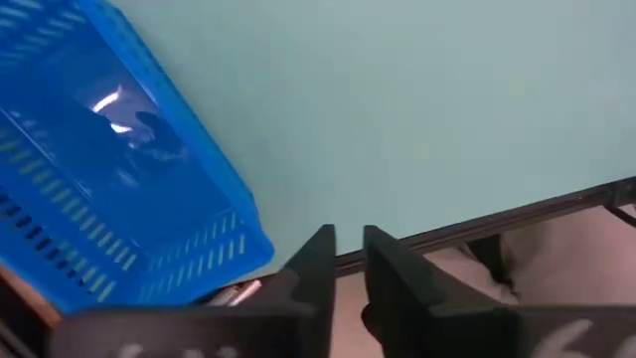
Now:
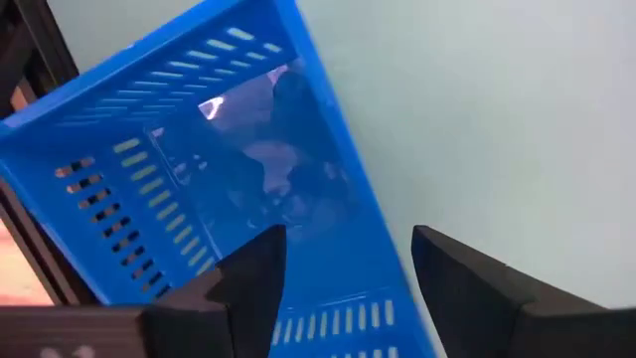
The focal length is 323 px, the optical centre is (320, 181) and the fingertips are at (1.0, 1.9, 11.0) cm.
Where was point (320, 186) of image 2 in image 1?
[164, 124]
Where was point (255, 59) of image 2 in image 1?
[61, 27]
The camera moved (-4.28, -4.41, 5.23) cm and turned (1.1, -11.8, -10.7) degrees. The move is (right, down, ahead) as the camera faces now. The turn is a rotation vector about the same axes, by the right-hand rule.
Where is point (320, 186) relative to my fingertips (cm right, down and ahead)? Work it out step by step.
In image 1: (164, 124)
Lens distortion: small
Corrected for the turn = (164, 124) rotated by (-1.1, 11.8, 10.7) degrees = (251, 114)
Disparity in y = 114 − 186 = -72 px
Pixels from centre = 114 − 181 = -67 px
Depth = (focal length × move down − pixels from centre × move ahead) ÷ disparity = (323 × (-4.41) − (-67) × 5.23) ÷ (-72) = (-1424.43 − (-350.41)) ÷ (-72) = -1074.02 ÷ (-72) = 14.9 cm
Right of the camera = (x − centre x) × depth ÷ focal length = (320 − 320) × 14.9 ÷ 323 = 0.0 cm
Down from the camera = (y − centre y) × depth ÷ focal length = (186 − 181) × 14.9 ÷ 323 = 0.2 cm
From the fingertips = (right, down, depth) − fingertips = (0.0, 0.2, 14.9) − (1.0, 1.9, 11.0) = (-1.0, -1.7, 3.9) cm
If I closed now, would that point be between the fingertips? no
